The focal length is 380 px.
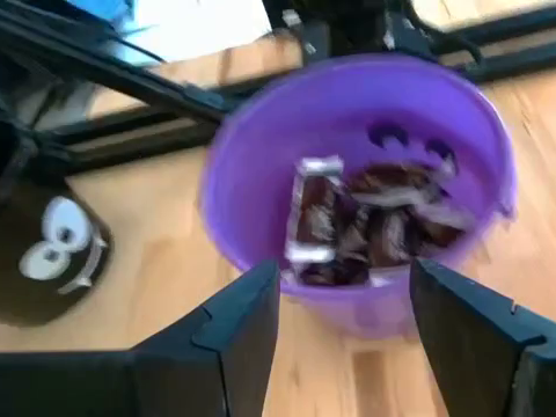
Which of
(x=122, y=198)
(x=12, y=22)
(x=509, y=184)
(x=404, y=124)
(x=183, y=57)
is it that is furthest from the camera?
(x=183, y=57)

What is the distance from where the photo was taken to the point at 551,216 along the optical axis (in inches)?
9.38

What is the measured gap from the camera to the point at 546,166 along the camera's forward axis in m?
0.260

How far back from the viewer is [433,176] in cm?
21.7

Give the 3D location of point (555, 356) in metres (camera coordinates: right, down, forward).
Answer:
(0.041, 0.022, 0.052)

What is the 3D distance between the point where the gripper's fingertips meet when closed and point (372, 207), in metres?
0.105

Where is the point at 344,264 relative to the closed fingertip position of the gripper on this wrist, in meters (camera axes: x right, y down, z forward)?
(0.014, 0.011, 0.089)

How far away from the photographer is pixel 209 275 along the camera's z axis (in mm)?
305

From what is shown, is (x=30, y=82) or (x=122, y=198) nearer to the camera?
(x=122, y=198)

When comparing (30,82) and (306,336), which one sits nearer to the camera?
(306,336)

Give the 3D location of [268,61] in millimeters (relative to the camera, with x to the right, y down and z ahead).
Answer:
(-11, -174, 450)

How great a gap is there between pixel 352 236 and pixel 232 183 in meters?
0.071

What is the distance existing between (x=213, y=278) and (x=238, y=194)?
0.116 m

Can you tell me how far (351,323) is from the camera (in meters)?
0.224

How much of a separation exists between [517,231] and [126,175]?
36.8 cm

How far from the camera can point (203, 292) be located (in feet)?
0.976

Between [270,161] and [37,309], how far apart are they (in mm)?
226

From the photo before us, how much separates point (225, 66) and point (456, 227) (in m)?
0.377

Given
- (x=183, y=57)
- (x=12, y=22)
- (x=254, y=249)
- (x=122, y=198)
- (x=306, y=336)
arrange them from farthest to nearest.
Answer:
(x=183, y=57)
(x=122, y=198)
(x=12, y=22)
(x=306, y=336)
(x=254, y=249)

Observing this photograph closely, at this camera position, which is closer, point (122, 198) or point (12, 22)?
point (12, 22)

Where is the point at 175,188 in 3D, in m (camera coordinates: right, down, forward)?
(-0.098, -0.020, 0.378)

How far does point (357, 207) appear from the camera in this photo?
21.1cm

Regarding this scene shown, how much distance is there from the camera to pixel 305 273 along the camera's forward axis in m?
0.199

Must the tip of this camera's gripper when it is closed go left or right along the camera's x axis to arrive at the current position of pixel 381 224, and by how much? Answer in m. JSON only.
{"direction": "right", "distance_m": 0.034}

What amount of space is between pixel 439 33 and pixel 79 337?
1.352 feet

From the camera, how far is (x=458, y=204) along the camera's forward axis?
0.671ft

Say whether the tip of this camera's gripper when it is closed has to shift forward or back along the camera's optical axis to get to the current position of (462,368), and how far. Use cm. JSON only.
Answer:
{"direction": "back", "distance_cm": 3.4}
